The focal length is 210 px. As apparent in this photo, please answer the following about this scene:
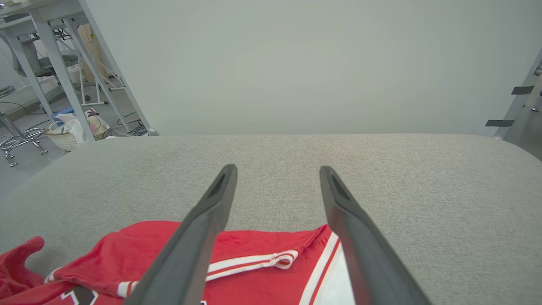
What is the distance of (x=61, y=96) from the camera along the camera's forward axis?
2.163 meters

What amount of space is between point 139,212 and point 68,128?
1.420 meters

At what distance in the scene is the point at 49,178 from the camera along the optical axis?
44.8 cm

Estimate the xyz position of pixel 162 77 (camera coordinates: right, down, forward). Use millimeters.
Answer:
(-363, -249, 692)

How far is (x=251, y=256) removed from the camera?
0.227 m

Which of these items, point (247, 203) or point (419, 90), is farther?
point (419, 90)

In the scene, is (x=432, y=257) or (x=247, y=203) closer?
(x=432, y=257)

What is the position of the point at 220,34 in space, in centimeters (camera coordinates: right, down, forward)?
(-13.6, -31.7, 55.8)

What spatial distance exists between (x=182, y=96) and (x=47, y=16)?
692 mm

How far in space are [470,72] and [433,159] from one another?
31.5cm

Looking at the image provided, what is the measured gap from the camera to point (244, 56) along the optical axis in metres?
0.581

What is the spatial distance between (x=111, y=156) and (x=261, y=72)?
17.17 inches

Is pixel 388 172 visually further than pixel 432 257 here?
Yes

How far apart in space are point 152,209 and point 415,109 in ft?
2.150

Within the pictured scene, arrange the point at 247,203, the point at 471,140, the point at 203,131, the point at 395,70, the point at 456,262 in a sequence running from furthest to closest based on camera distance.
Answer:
the point at 203,131
the point at 395,70
the point at 471,140
the point at 247,203
the point at 456,262

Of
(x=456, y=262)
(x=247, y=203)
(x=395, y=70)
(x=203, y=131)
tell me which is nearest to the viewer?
(x=456, y=262)

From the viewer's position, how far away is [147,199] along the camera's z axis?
0.338m

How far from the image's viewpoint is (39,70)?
181.9cm

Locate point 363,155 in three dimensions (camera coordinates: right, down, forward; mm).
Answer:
(165, 6, 369)

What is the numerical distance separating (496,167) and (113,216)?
609mm

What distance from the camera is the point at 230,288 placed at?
0.212 meters

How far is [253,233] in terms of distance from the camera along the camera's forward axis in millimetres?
258

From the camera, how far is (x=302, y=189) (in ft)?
1.028
